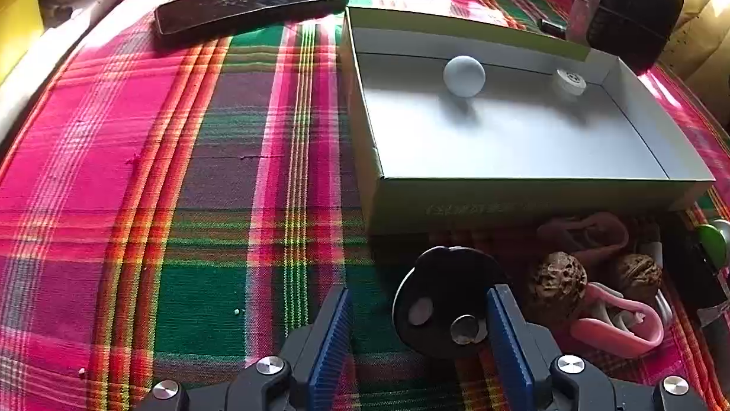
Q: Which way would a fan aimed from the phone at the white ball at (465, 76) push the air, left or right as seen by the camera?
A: Right.
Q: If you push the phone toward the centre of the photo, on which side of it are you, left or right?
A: Left.
